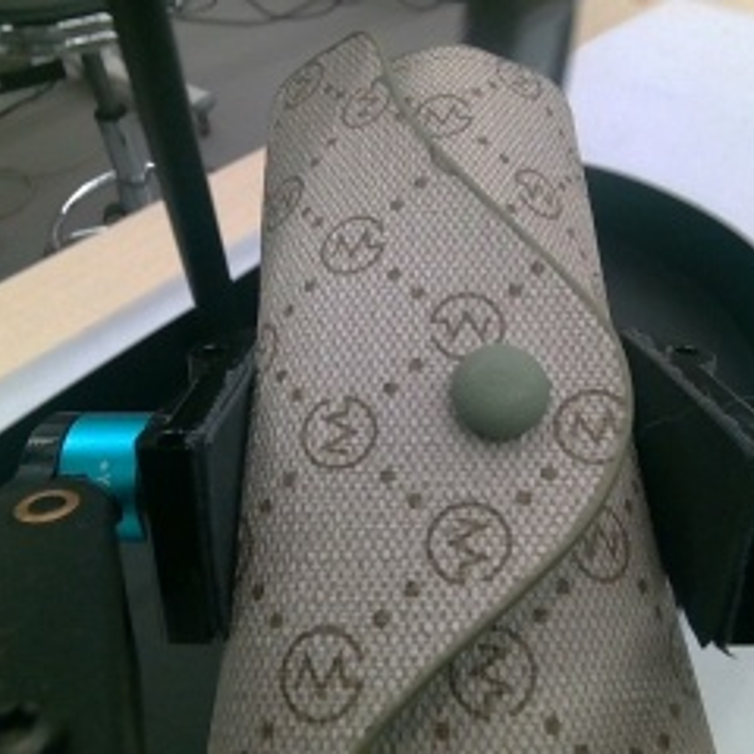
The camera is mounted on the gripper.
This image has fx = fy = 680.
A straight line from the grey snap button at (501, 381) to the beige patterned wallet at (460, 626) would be 28 mm long.
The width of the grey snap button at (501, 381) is 12 mm.
